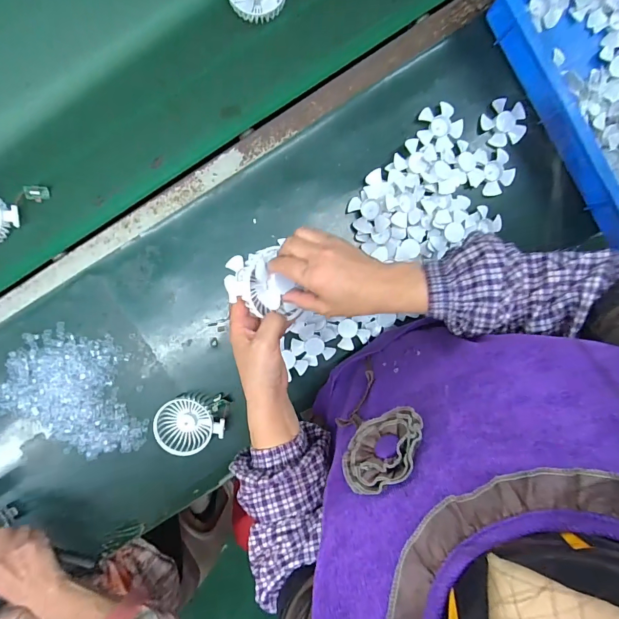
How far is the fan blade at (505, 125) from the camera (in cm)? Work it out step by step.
Endpoints: (501, 98), (501, 148)
True size ≈ 7.9 cm
Size in the image = 148 - 98 = 50 px
Focal length ≈ 380 px
Depth = focal length × true size / size in the image = 380 × 7.9 / 50 = 60.0 cm
